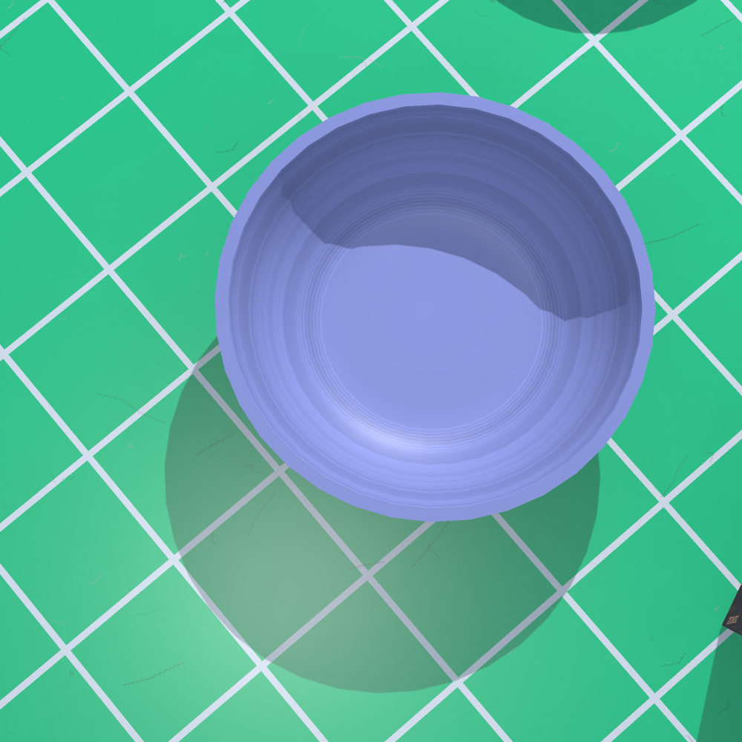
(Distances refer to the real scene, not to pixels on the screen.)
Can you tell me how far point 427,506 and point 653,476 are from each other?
60 mm

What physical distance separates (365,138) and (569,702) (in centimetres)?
14.0

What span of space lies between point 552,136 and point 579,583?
0.343 ft

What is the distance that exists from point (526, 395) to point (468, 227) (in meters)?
0.043

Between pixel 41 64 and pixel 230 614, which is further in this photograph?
pixel 41 64

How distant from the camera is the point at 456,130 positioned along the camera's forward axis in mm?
390

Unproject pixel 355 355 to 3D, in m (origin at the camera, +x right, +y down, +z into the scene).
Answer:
(-0.004, -0.004, 0.393)

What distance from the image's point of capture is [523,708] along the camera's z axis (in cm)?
38.2

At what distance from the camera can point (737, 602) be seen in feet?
1.245

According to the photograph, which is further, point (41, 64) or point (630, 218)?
point (41, 64)

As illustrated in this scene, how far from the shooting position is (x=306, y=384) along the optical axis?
388mm

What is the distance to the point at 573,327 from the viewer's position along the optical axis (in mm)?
391

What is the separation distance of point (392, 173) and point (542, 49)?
5.3 cm

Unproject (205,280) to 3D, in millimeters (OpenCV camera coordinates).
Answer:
(-40, -22, 400)

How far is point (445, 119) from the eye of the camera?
38.8 cm

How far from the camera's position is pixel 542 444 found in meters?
0.380

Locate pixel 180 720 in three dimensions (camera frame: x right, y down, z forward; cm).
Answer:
(-4.4, 8.1, 38.1)

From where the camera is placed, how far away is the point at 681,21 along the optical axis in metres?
0.414

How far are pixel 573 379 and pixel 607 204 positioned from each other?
41 mm

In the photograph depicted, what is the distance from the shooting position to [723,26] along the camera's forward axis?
1.357 feet
